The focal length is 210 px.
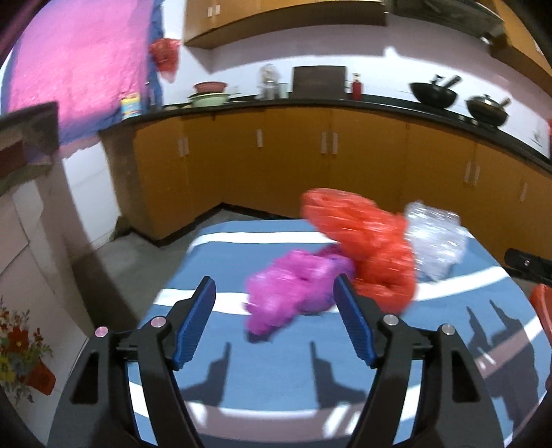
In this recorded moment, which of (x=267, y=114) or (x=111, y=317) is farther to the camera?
(x=267, y=114)

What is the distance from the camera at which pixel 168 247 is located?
120.4 cm

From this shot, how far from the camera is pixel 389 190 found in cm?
95.2

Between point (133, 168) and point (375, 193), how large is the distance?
4.224 feet

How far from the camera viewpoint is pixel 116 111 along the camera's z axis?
101.1 centimetres

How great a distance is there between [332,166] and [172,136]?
0.888 metres

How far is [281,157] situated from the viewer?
1.156 m

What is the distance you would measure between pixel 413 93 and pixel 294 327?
132.8cm

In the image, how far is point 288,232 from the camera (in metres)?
0.352

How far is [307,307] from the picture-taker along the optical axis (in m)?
0.198

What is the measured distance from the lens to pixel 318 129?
0.985 m

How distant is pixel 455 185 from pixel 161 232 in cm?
163.1

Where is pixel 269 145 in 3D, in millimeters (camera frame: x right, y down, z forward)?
(-37, -448, 1154)

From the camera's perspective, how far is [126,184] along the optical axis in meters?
1.072

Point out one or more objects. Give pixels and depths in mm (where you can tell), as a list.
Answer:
- crumpled magenta plastic bag [293,293]: 186 mm
- crumpled clear plastic wrap [434,237]
- blue white-striped tablecloth [220,261]: 285 mm
- crumpled red-orange plastic bag [365,244]: 185 mm

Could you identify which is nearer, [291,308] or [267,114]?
[291,308]

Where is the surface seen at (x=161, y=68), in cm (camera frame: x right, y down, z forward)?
(-91.8, -125.1, 118.3)

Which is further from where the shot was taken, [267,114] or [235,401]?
[267,114]
